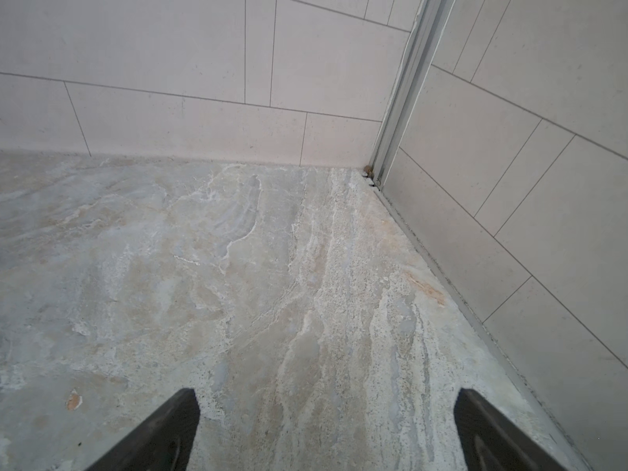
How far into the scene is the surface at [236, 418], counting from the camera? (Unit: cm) 17.5cm
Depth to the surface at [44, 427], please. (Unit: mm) 156mm
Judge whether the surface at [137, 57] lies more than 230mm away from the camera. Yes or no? Yes
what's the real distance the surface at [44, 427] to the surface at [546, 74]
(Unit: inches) 18.6in
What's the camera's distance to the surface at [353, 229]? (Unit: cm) 35.8cm
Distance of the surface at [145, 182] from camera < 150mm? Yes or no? No
